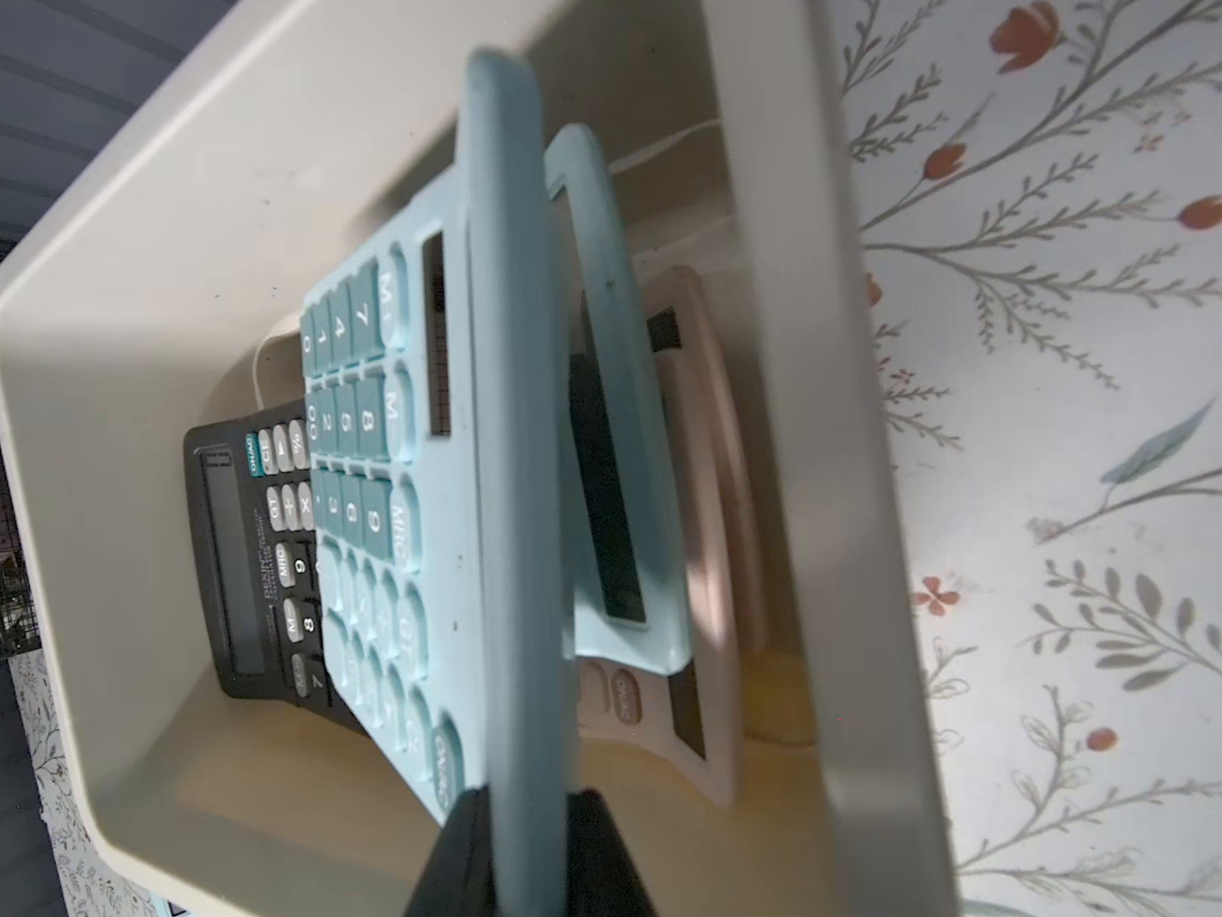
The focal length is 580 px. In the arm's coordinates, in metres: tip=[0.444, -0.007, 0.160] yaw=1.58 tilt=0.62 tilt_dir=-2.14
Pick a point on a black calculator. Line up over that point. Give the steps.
Black calculator: pixel (248, 455)
Where the gripper would land: (681, 652)
Gap right in the picture ≈ -0.185 m
Gap up in the picture ≈ 0.043 m
Picture right, in the arm's axes = (cos(yaw), sin(yaw)) = (cos(1.58), sin(1.58)) = (-0.009, 1.000)
Picture up, in the arm's axes = (-sin(yaw), cos(yaw)) = (-1.000, -0.009)
Move = gap right × picture right + gap up × picture up = -0.185 × (-0.009, 1.000) + 0.043 × (-1.000, -0.009) = (-0.041, -0.185) m
Goal = tip + move = (0.444, -0.007) + (-0.041, -0.185) = (0.403, -0.192) m
Length of the move = √((-0.041)² + (-0.185)²) = 0.189 m
Lined up already (within 0.02 m)? 0.189 ≥ 0.02, so no
